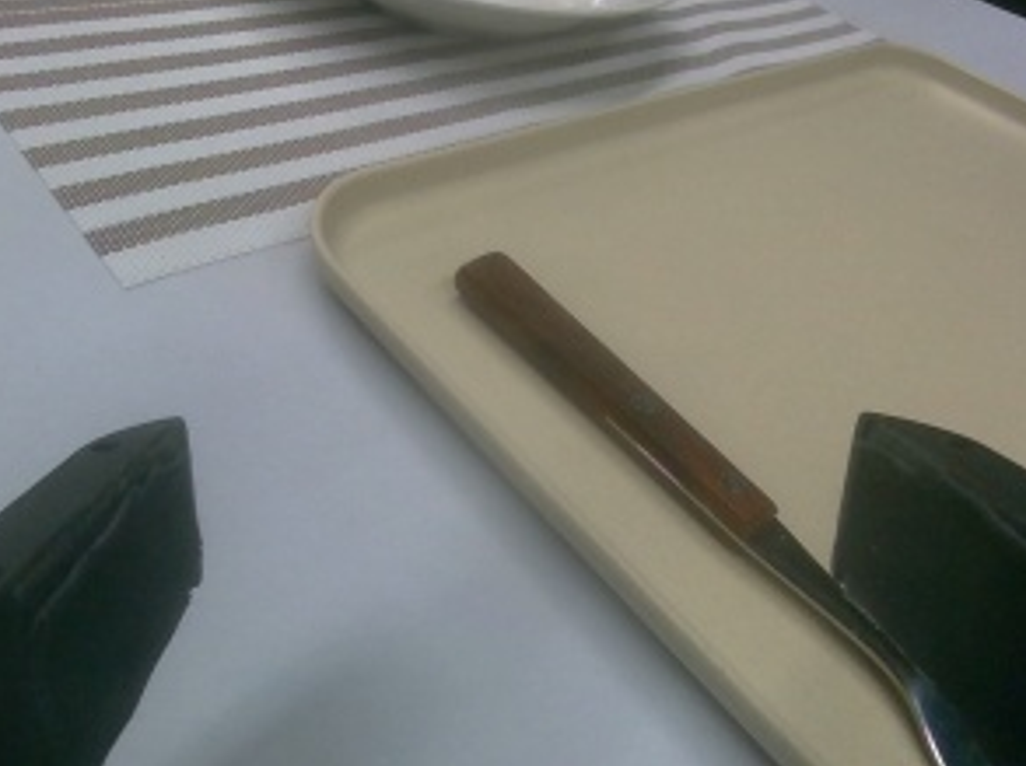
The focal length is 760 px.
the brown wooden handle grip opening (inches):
0.6
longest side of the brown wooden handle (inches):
3.9
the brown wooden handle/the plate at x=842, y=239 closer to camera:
brown wooden handle
